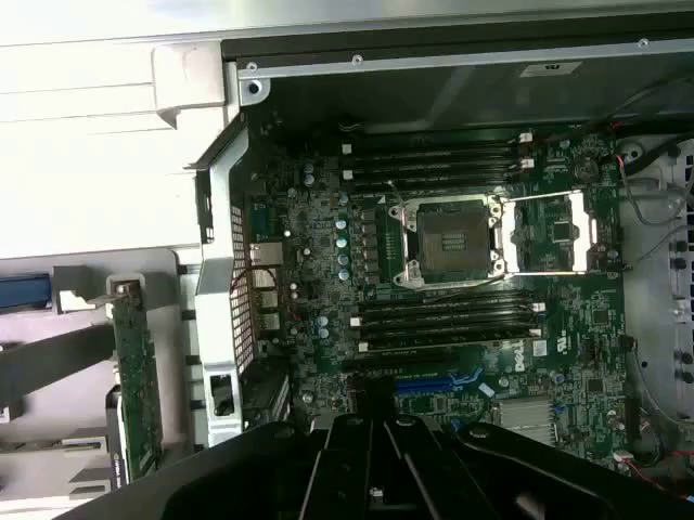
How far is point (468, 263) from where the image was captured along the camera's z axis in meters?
0.353

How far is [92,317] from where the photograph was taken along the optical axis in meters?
0.365

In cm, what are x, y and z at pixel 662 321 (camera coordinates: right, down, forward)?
(28.0, 5.0, 37.4)

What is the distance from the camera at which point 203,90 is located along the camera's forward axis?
19.9cm

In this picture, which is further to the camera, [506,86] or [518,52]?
[506,86]

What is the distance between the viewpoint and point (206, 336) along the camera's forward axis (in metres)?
0.202

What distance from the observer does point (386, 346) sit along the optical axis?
1.155 ft

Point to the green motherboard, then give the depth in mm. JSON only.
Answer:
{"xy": [433, 271], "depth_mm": 353}

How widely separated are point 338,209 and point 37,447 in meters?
0.317

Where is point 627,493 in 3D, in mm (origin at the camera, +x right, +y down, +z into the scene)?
(52, 43, 79)

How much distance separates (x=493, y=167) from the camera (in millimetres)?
350

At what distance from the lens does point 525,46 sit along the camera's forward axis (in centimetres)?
20.3

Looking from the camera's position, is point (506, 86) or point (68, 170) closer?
point (506, 86)

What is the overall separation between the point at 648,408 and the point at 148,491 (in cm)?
42.0

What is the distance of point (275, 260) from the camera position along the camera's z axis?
0.324 metres

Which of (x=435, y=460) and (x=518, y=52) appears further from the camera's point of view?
(x=518, y=52)

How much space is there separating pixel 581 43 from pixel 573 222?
141 millimetres

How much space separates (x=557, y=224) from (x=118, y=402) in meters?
0.363
